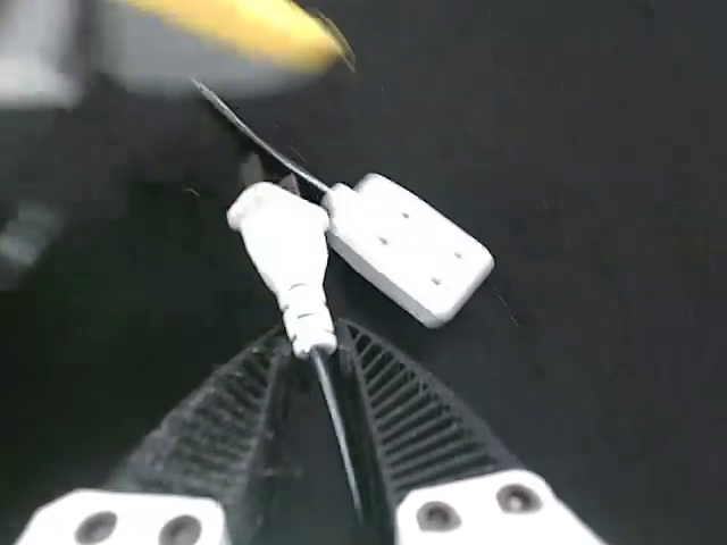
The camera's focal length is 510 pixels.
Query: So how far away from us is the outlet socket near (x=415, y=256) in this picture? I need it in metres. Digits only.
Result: 0.171
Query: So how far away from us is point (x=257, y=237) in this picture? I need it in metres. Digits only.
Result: 0.136
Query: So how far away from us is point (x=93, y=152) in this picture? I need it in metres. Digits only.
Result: 0.180
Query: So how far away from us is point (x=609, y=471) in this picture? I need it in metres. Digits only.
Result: 0.180
